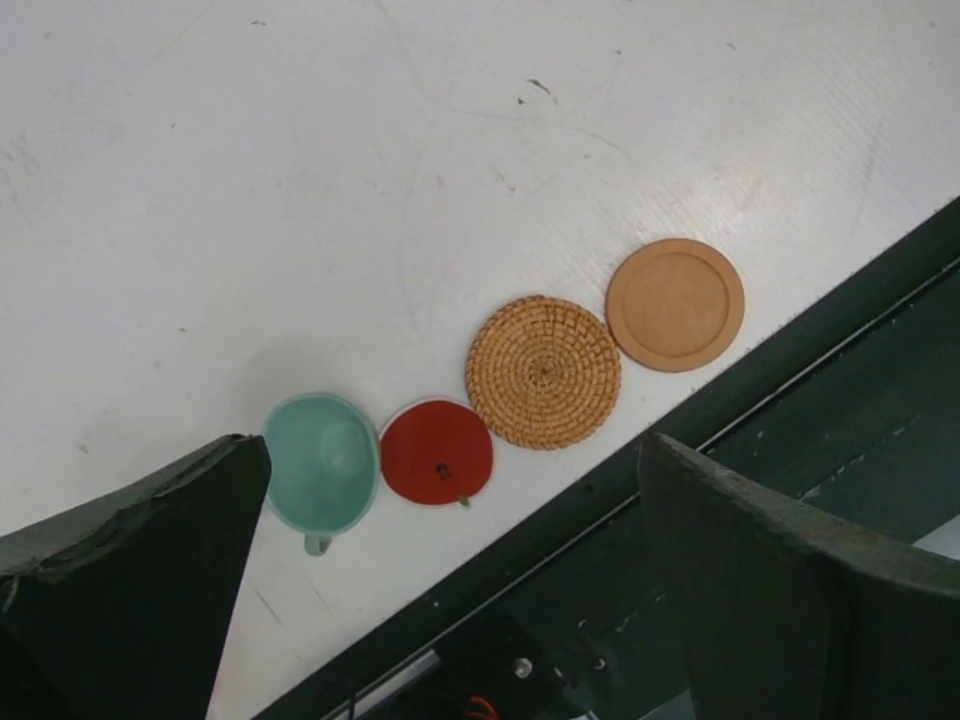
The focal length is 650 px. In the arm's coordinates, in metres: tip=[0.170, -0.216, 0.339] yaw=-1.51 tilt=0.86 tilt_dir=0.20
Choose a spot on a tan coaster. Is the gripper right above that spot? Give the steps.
Tan coaster: pixel (545, 363)
Spot straight below the gripper: (523, 379)
Error right in the picture ≈ 0.015 m
Error up in the picture ≈ 0.011 m
Picture right, in the arm's axes = (cos(yaw), sin(yaw)) = (cos(-1.51), sin(-1.51)) = (0.061, -0.998)
Picture up, in the arm's axes = (-sin(yaw), cos(yaw)) = (0.998, 0.061)
Move = error right × picture right + error up × picture up = 0.015 × (0.061, -0.998) + 0.011 × (0.998, 0.061) = (0.012, -0.014) m
Target = tip + move = (0.170, -0.216) + (0.012, -0.014) = (0.182, -0.230) m
Distance to move = √(0.012² + (-0.014)²) = 0.018 m
Lined up (within 0.02 m)? 0.018 < 0.02, so yes
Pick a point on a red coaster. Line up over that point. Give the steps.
Red coaster: pixel (434, 443)
Spot straight below the gripper: (523, 379)
Error right in the picture ≈ -0.065 m
Error up in the picture ≈ -0.047 m
Picture right, in the arm's axes = (cos(yaw), sin(yaw)) = (cos(-1.51), sin(-1.51)) = (0.061, -0.998)
Picture up, in the arm's axes = (-sin(yaw), cos(yaw)) = (0.998, 0.061)
Move = error right × picture right + error up × picture up = -0.065 × (0.061, -0.998) + (-0.047) × (0.998, 0.061) = (-0.051, 0.062) m
Target = tip + move = (0.170, -0.216) + (-0.051, 0.062) = (0.119, -0.154) m
Distance to move = √((-0.051)² + 0.062²) = 0.080 m
Lined up before the move (within 0.02 m)? 0.080 ≥ 0.02, so no
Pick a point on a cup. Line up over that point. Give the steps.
Cup: pixel (320, 434)
Spot straight below the gripper: (523, 379)
Error right in the picture ≈ -0.148 m
Error up in the picture ≈ -0.041 m
Picture right, in the arm's axes = (cos(yaw), sin(yaw)) = (cos(-1.51), sin(-1.51)) = (0.061, -0.998)
Picture up, in the arm's axes = (-sin(yaw), cos(yaw)) = (0.998, 0.061)
Move = error right × picture right + error up × picture up = -0.148 × (0.061, -0.998) + (-0.041) × (0.998, 0.061) = (-0.050, 0.145) m
Target = tip + move = (0.170, -0.216) + (-0.050, 0.145) = (0.120, -0.071) m
Distance to move = √((-0.050)² + 0.145²) = 0.153 m
Lined up before the move (within 0.02 m)? 0.153 ≥ 0.02, so no
